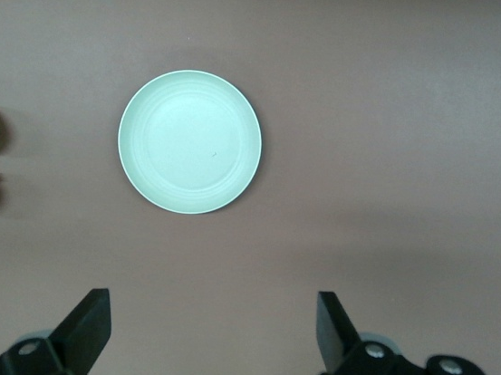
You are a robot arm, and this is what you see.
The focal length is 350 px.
Does the mint green plate fit in 5 in of space side to side?
Answer:
no
